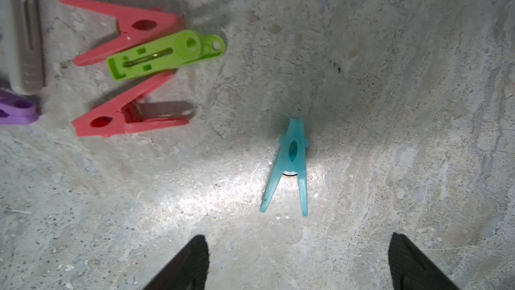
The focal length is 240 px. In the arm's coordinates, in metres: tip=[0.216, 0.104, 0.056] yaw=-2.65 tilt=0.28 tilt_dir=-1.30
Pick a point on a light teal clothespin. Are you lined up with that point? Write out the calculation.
Light teal clothespin: at (290, 161)
Going straight down, the gripper lands at: (287, 182)
Gap right in the image ≈ 0.002 m
Gap up in the image ≈ 0.017 m
Image right, in the arm's axes = (cos(yaw), sin(yaw)) = (cos(-2.65), sin(-2.65)) = (-0.882, -0.472)
Image up, in the arm's axes = (-sin(yaw), cos(yaw)) = (0.472, -0.882)
Move = gap right * image right + gap up * image up = 0.002 * (-0.882, -0.472) + 0.017 * (0.472, -0.882) = (0.006, -0.016) m
New position = tip + move = (0.216, 0.104) + (0.006, -0.016) = (0.222, 0.088) m
Length of the move = sqrt(0.006^2 + (-0.016)^2) = 0.017 m
Lined up (within 0.02 m)? 0.017 < 0.02, so yes
